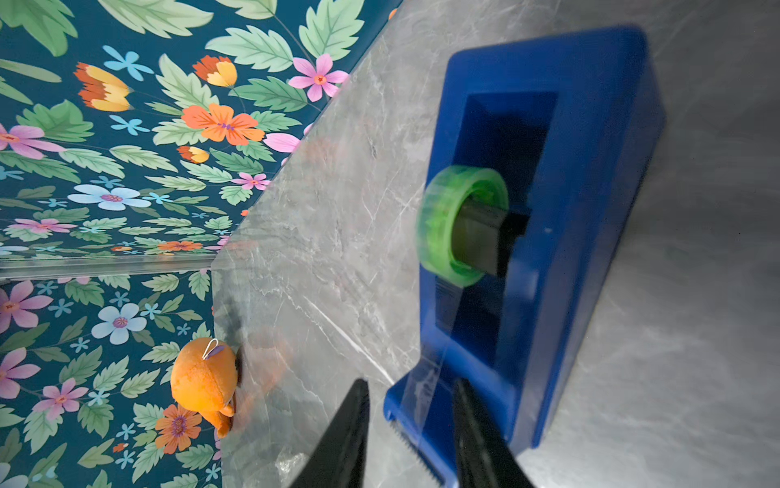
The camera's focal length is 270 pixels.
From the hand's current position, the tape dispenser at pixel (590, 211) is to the right.
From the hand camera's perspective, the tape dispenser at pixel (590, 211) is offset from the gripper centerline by 6.0 cm up.
